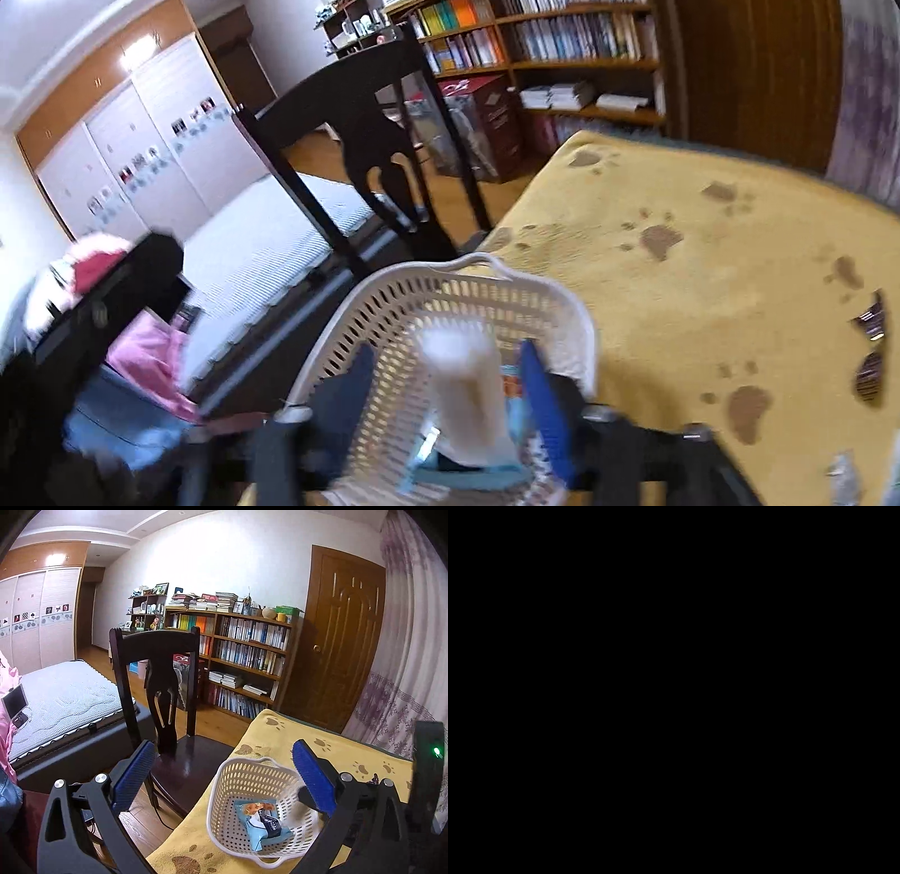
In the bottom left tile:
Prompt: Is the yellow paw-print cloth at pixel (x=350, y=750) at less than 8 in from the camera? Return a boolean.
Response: False

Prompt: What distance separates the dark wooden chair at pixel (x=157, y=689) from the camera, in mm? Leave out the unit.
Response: 620

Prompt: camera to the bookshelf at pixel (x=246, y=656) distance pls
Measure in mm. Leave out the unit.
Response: 1724

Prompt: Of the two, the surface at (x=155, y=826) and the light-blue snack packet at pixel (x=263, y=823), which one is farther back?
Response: surface at (x=155, y=826)

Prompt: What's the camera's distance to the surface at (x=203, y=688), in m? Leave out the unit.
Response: 2.012

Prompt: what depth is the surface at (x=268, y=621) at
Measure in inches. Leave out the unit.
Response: 56.8

